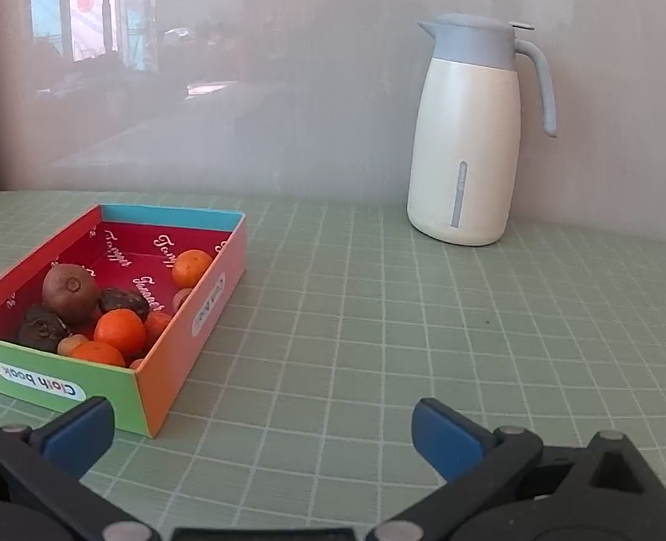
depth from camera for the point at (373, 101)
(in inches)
22.8 inches
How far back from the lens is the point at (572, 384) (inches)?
12.8 inches
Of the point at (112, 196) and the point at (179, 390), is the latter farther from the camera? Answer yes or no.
no
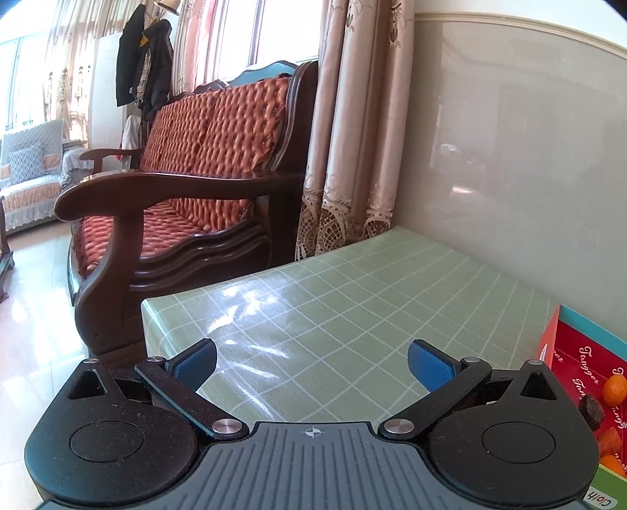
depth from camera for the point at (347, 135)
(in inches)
21.3 inches
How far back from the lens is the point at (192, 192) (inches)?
19.9 inches
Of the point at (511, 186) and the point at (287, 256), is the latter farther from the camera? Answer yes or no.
yes
